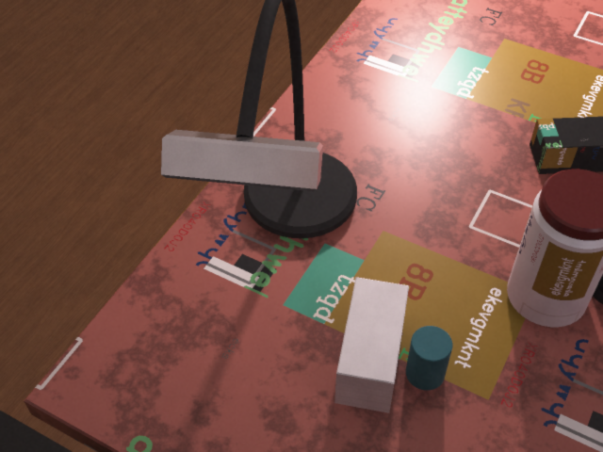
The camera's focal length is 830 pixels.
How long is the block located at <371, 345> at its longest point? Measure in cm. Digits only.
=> 11.1
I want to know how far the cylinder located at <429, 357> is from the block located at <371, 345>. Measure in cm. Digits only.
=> 4.9
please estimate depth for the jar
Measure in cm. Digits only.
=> 68.8
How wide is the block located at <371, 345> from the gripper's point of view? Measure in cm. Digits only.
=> 4.8
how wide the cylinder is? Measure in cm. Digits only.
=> 3.3
